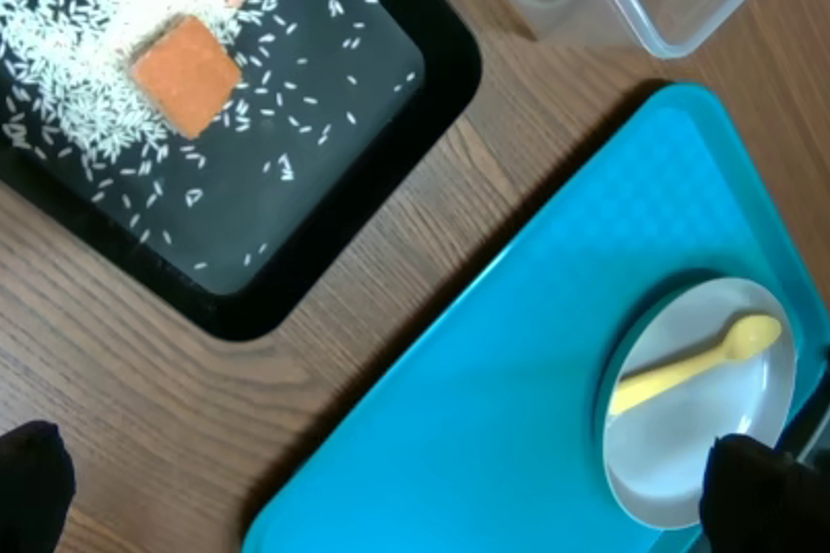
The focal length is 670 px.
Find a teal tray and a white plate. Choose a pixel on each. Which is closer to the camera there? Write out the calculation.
Teal tray: pixel (449, 496), depth ~ 41.5 cm
White plate: pixel (731, 401), depth ~ 50.3 cm
Depths: 41.5 < 50.3
Answer: teal tray
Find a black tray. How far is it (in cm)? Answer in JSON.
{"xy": [236, 298], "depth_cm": 33.5}
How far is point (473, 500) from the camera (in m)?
0.42
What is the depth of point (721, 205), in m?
0.46
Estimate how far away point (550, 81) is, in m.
0.39
